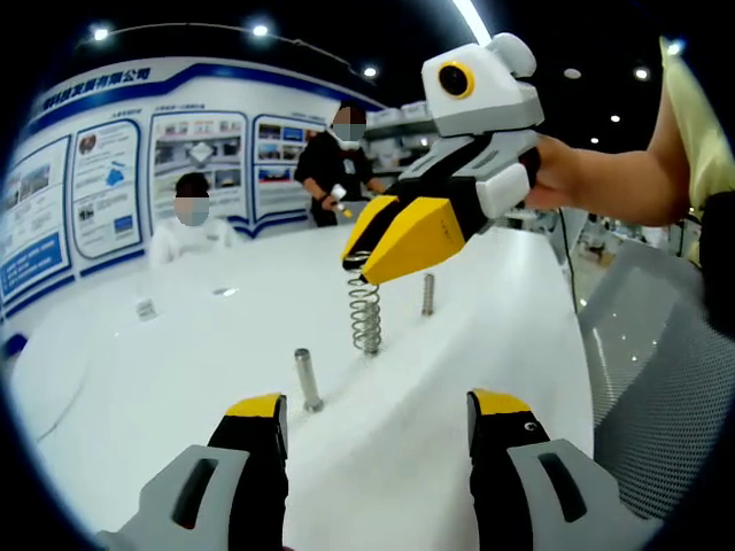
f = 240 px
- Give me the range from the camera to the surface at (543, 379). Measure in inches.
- Close to 7.5 inches.
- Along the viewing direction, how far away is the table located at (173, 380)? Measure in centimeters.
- The camera is 18.5 centimeters from the table located at (173, 380).
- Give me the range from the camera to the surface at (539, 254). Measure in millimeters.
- Depth: 706 millimeters.
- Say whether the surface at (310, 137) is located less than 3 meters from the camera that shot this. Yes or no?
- Yes
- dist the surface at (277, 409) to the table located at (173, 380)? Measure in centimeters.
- I get 21.1 centimeters.
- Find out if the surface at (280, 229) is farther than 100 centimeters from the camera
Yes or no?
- Yes
